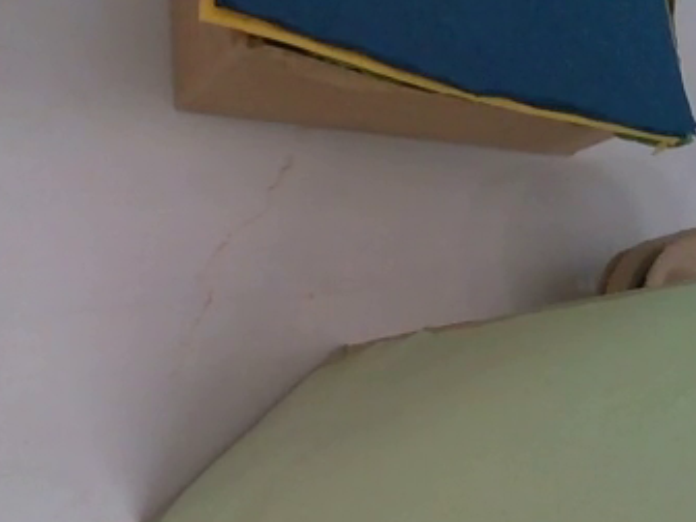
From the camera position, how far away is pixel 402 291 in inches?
13.64

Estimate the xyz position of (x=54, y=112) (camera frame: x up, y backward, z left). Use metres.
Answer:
(0.051, -0.277, 0.101)

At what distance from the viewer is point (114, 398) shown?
0.27 metres

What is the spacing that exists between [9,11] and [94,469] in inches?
6.25

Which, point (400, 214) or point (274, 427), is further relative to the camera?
point (400, 214)

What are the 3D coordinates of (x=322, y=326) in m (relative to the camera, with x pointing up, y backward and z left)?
(-0.026, -0.322, 0.011)

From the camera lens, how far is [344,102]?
310 millimetres

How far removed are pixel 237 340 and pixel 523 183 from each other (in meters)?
0.17

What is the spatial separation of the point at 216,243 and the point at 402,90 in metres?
0.09

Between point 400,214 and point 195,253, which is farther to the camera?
point 400,214

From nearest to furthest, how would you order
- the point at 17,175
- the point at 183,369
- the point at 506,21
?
the point at 17,175, the point at 183,369, the point at 506,21

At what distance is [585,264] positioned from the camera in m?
0.41

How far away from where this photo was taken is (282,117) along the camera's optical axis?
0.32 metres

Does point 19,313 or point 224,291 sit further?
point 224,291

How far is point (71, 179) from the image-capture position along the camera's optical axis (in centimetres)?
27.6

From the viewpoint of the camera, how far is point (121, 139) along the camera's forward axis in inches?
11.38

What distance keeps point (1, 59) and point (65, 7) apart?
0.03 meters

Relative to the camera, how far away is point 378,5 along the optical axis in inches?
10.94

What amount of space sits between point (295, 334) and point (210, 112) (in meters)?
0.09

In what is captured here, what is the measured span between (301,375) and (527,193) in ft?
0.49

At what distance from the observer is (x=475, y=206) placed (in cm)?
37.7

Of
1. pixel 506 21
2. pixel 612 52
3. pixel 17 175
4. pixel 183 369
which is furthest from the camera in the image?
pixel 612 52

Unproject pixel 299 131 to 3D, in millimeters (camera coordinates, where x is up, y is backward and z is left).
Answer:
(51, -332, 20)
